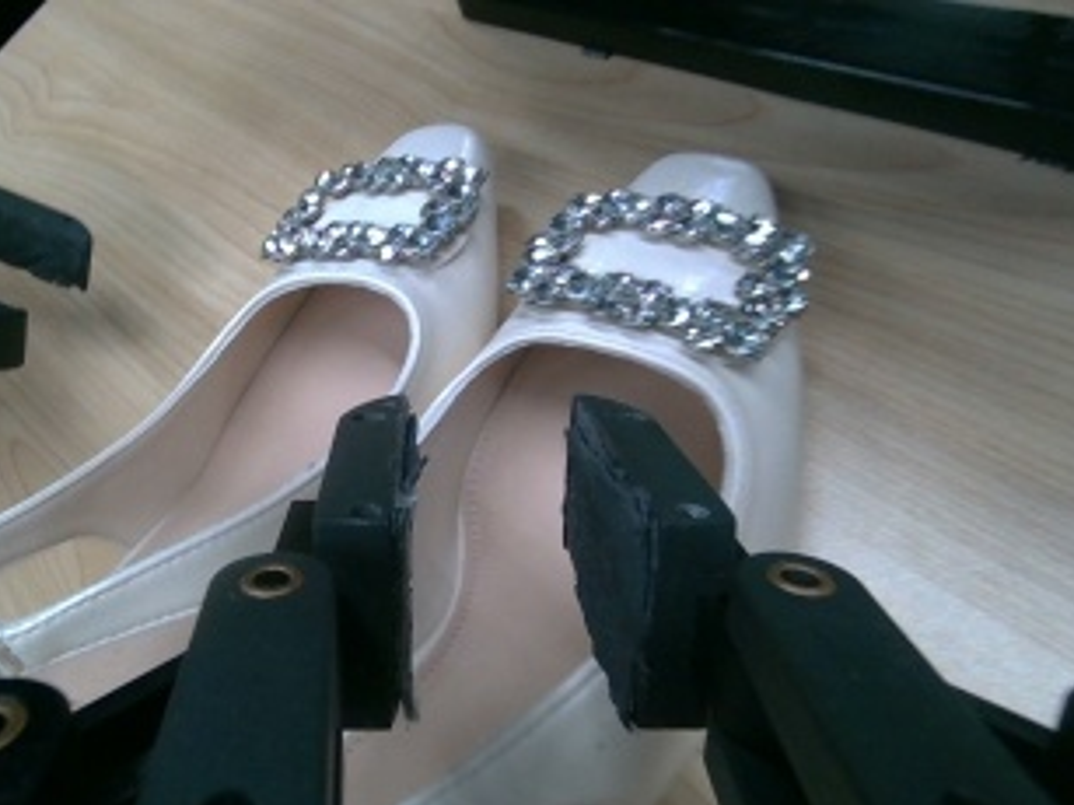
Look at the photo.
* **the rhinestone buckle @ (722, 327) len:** 0.056 m
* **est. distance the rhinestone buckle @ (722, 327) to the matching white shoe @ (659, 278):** 0.018 m
